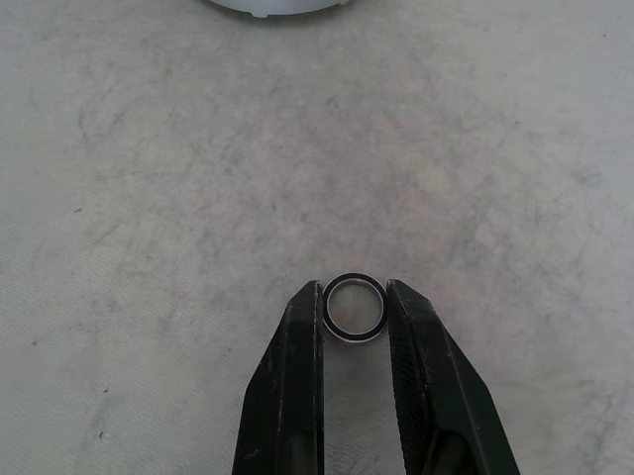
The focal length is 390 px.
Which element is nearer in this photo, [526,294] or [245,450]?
[245,450]

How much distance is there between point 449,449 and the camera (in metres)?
0.06

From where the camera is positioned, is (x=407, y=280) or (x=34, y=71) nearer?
(x=407, y=280)

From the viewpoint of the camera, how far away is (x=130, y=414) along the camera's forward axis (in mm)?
95

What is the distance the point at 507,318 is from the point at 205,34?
144mm

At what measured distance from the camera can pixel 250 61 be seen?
0.14 metres

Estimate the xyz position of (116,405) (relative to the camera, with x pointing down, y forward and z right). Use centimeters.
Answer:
(4.2, 9.5, -4.8)

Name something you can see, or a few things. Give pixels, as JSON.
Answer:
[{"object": "small ring", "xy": [355, 308]}]

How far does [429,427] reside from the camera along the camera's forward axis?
0.210ft

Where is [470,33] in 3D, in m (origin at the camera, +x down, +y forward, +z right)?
(-0.080, 0.154, 0.063)

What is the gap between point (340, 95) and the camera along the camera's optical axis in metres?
0.14

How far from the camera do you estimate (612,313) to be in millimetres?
107

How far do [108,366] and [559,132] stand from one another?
0.516 feet

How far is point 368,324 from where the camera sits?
0.322 feet

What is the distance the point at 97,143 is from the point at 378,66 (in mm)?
102

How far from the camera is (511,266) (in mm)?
112

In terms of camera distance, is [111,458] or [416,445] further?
[111,458]
